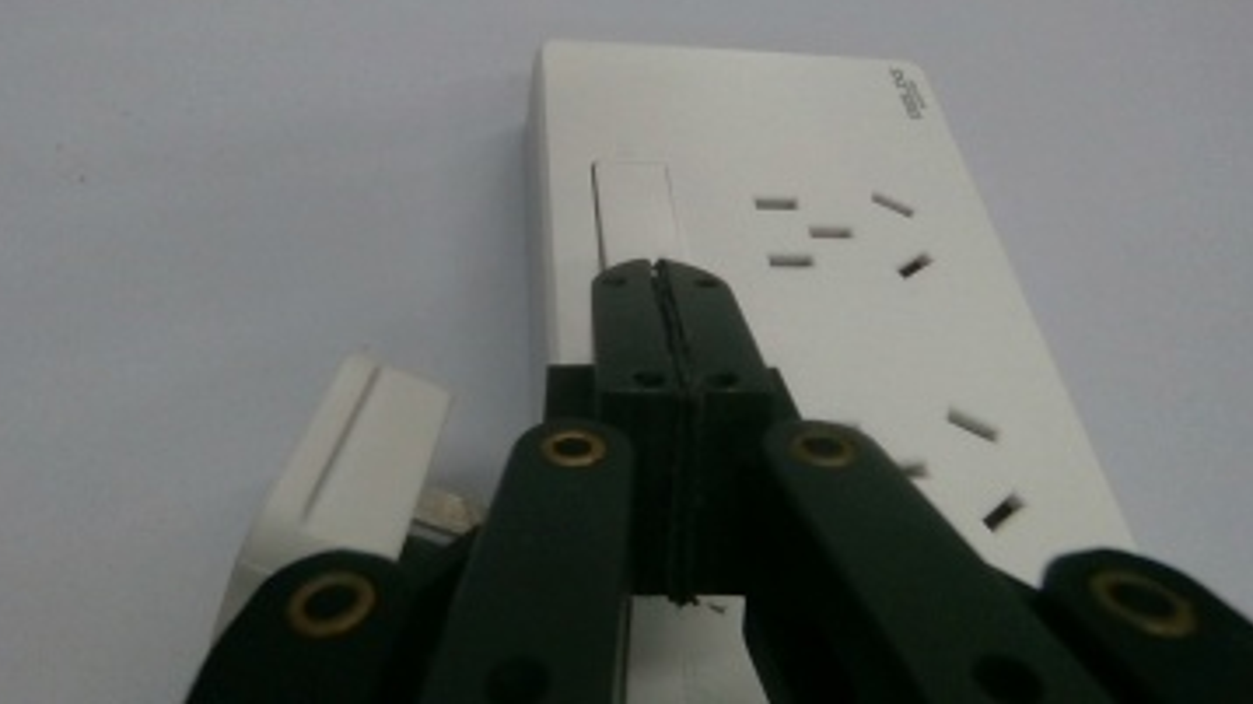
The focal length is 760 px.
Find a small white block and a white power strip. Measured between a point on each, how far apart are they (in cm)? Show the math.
Small white block: pixel (341, 478), depth ≈ 8.8 cm
White power strip: pixel (810, 299), depth ≈ 12.9 cm
Gap in the image plane ≈ 7.0 cm
Depth gap = 12.9 - 8.8 = 4.1 cm
Total distance = √(gap in the image plane² + depth gap²) = √(7.0² + 4.1²) = 8.1 cm
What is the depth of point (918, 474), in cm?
11.4
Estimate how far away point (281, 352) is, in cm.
13.9
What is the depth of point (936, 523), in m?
0.061
